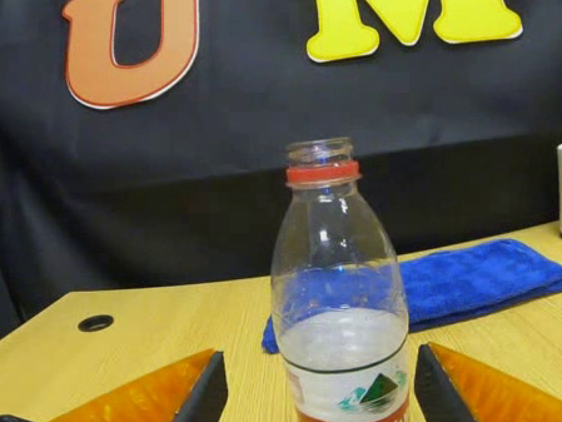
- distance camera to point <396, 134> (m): 0.522
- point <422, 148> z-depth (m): 0.517
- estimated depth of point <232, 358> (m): 0.357
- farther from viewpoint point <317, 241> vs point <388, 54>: point <388, 54>
